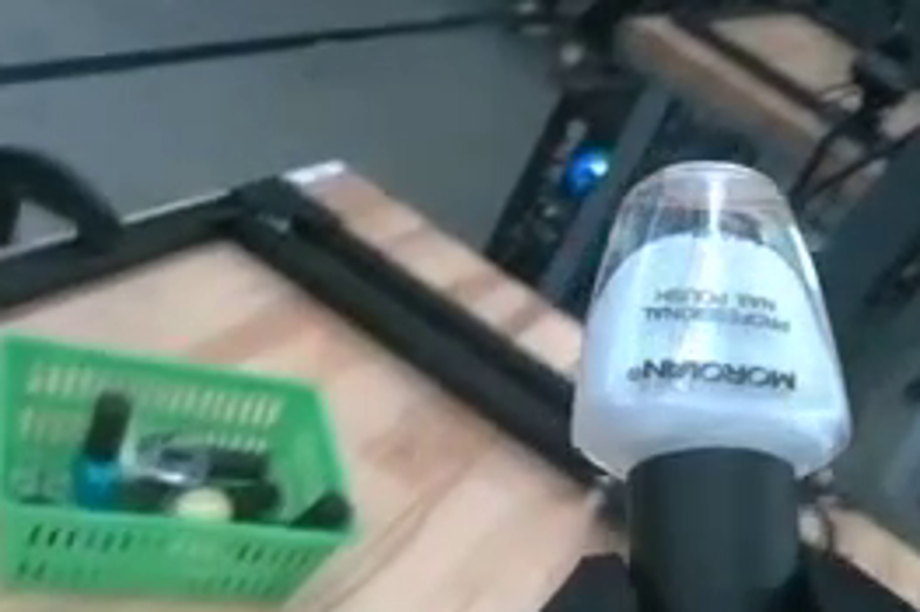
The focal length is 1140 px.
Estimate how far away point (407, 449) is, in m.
0.677
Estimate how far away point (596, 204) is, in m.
2.202
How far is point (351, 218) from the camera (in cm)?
85.6
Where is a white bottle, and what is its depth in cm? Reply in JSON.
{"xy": [708, 361], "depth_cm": 10.8}
